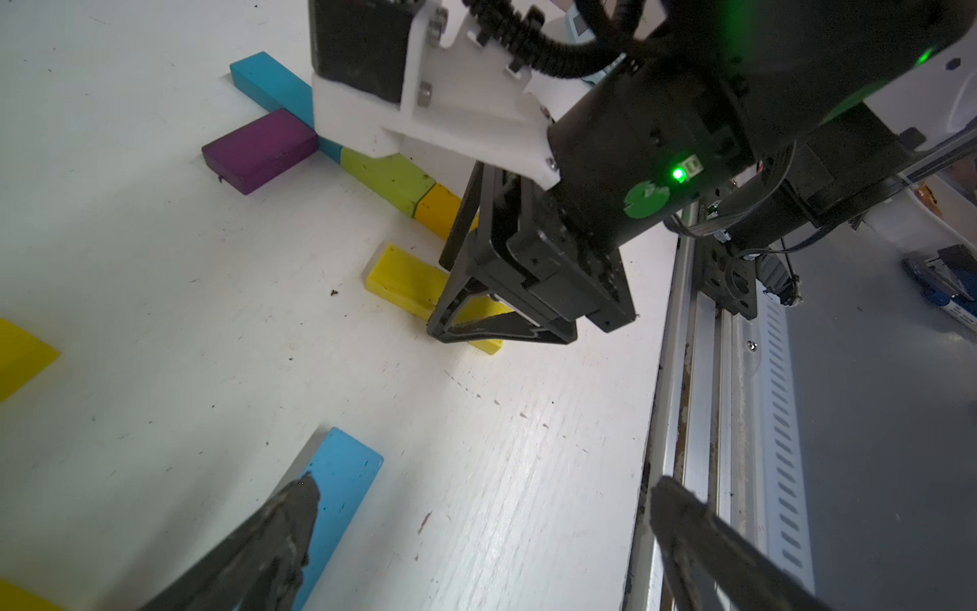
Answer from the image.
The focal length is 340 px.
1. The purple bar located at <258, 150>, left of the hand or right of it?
The purple bar located at <258, 150>? left.
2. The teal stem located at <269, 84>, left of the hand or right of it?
The teal stem located at <269, 84>? left.
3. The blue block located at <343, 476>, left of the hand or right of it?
The blue block located at <343, 476>? left.
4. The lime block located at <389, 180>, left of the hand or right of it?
The lime block located at <389, 180>? left.
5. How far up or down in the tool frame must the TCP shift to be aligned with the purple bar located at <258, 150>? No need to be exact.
The up/down offset of the purple bar located at <258, 150> from the tool axis, in the tool frame, is 7 cm up.
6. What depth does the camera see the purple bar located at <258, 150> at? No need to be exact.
The camera is 21 cm from the purple bar located at <258, 150>.
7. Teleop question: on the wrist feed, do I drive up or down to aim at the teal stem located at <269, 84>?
Direction: up.
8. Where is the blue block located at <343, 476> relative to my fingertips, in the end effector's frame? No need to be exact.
Measured from the fingertips in the gripper's frame, the blue block located at <343, 476> lies 6 cm to the left, 5 cm down and 4 cm forward.
